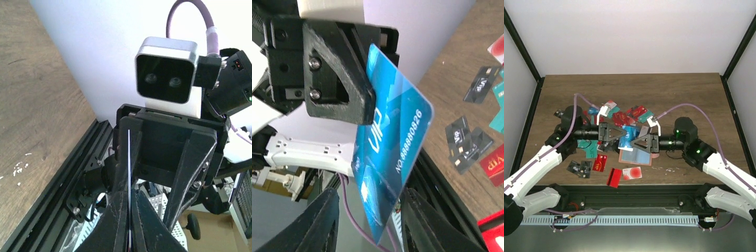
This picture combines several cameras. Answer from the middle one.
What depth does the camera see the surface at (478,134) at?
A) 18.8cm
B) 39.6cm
B) 39.6cm
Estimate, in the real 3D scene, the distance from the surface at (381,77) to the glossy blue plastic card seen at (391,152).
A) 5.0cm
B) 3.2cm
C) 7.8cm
B) 3.2cm
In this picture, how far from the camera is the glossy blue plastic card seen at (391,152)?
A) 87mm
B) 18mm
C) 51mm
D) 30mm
A) 87mm
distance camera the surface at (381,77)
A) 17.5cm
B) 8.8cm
B) 8.8cm
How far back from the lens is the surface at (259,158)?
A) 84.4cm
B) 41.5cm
B) 41.5cm
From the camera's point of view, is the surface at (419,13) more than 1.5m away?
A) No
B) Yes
A) No
